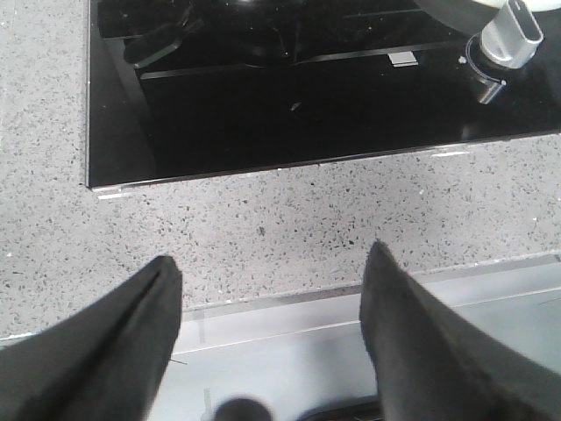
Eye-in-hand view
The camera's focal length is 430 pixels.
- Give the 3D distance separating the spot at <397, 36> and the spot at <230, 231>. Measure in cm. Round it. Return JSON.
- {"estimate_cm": 21}
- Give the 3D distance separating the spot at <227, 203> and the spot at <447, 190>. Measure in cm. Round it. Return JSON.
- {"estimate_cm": 15}
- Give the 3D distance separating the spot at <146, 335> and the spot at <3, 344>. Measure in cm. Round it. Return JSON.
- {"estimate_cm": 21}
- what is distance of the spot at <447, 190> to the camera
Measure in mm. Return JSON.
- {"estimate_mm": 298}
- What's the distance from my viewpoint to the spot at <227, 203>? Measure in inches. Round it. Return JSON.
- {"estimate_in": 11}
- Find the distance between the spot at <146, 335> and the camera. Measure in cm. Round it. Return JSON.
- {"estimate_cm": 9}
